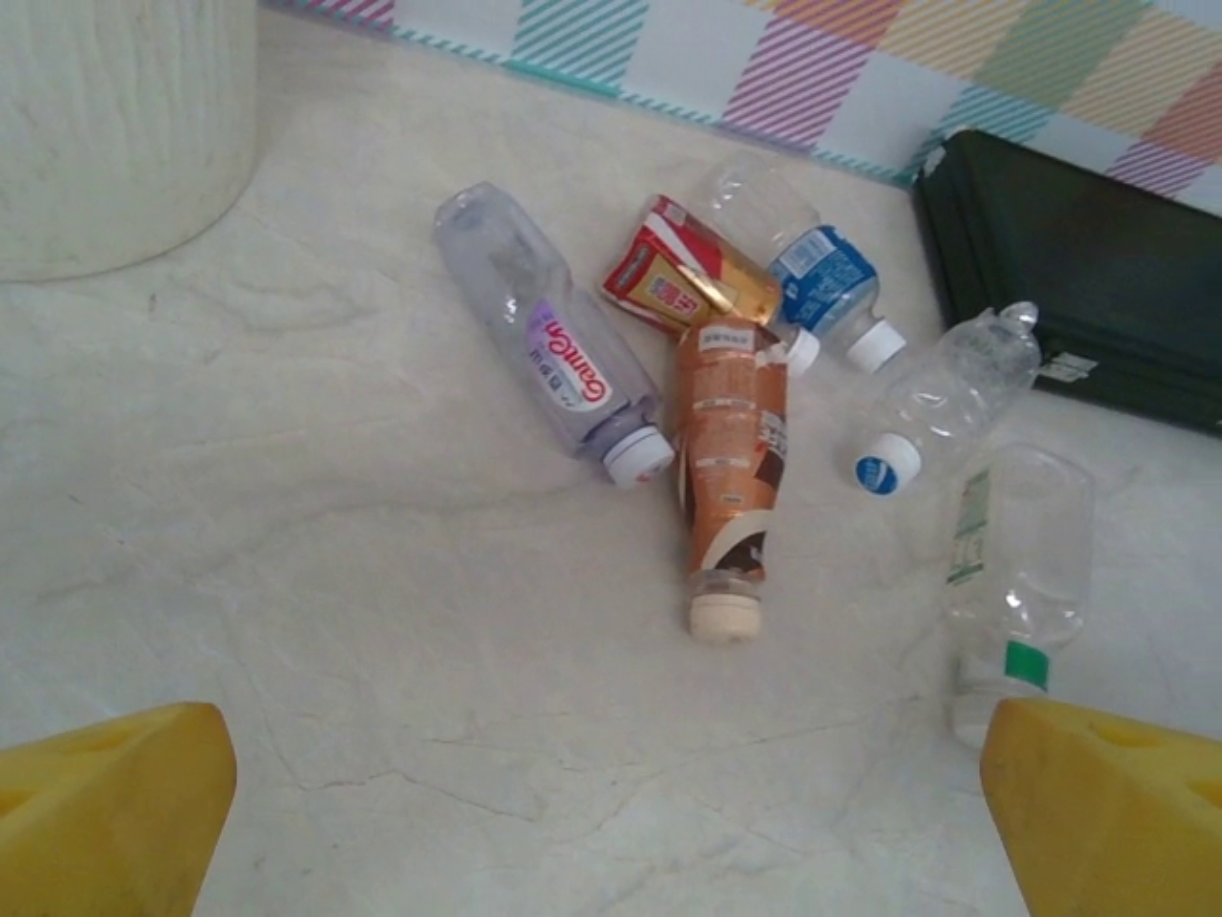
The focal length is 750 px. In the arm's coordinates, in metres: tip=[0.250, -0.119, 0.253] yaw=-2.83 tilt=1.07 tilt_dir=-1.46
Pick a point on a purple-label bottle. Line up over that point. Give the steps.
Purple-label bottle: at (556, 352)
Where the gripper would land: (395, 879)
Error right in the picture ≈ 0.041 m
Error up in the picture ≈ 0.221 m
Picture right, in the arm's axes = (cos(yaw), sin(yaw)) = (cos(-2.83), sin(-2.83)) = (-0.952, -0.307)
Picture up, in the arm's axes = (-sin(yaw), cos(yaw)) = (0.307, -0.952)
Move = error right · picture right + error up · picture up = 0.041 · (-0.952, -0.307) + 0.221 · (0.307, -0.952) = (0.029, -0.223) m
New position = tip + move = (0.250, -0.119) + (0.029, -0.223) = (0.279, -0.342) m
Length of the move = √(0.029² + (-0.223)²) = 0.225 m
Lined up to begin with (within 0.02 m)? 0.225 ≥ 0.02, so no
